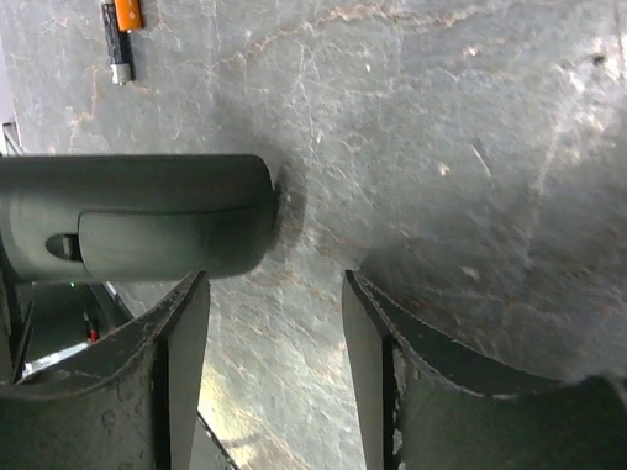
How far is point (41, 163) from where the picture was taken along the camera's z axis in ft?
0.446

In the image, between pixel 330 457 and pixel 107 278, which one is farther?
pixel 330 457

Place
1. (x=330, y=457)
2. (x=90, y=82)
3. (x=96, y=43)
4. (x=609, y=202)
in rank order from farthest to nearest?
(x=90, y=82) → (x=96, y=43) → (x=330, y=457) → (x=609, y=202)

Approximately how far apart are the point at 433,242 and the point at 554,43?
0.053 m

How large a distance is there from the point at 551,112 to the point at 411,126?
1.32 inches

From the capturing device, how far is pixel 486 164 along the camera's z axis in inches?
4.30

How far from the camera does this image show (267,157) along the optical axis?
0.560 feet

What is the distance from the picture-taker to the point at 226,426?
26.6cm

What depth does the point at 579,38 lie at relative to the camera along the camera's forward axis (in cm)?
8.9

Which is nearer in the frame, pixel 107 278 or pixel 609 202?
pixel 609 202

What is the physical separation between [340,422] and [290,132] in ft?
0.351

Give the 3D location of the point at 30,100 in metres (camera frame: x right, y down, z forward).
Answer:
(-0.263, -0.125, 0.426)

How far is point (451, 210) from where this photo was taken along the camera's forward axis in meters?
0.119

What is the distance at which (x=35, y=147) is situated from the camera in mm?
466

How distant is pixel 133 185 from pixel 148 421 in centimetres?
8.2

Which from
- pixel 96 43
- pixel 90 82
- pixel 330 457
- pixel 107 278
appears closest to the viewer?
pixel 107 278

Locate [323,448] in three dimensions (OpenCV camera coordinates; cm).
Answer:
(0.4, 8.5, 19.4)

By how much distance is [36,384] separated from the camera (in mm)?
67

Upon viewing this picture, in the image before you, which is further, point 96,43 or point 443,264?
point 96,43

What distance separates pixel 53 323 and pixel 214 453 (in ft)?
0.577

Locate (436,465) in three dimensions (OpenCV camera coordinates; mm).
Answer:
(16, 31, 66)

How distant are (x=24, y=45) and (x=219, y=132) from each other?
0.319 meters

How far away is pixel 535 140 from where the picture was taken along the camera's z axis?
0.100m
